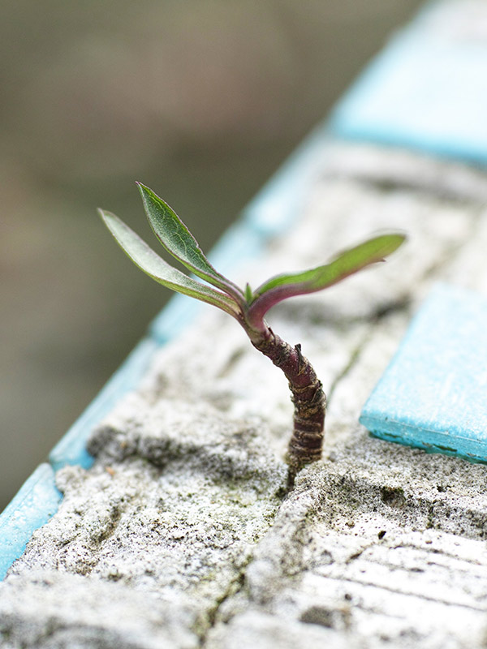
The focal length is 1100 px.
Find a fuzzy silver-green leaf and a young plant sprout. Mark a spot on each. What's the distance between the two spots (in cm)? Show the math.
Fuzzy silver-green leaf: pixel (164, 268), depth ~ 18.3 cm
Young plant sprout: pixel (251, 304), depth ~ 17.8 cm
Difference in the image plane ~ 1.6 cm
Depth difference = 18.3 - 17.8 = 0.5 cm
Total distance = sqrt(difference in the image plane**2 + depth difference**2) = sqrt(1.6**2 + 0.5**2) = 1.7 cm
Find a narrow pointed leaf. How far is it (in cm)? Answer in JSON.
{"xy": [325, 272], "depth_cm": 16.8}
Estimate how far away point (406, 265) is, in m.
0.269
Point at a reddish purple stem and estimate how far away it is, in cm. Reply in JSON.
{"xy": [301, 398], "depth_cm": 19.3}
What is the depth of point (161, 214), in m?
0.183
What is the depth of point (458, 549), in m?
0.182
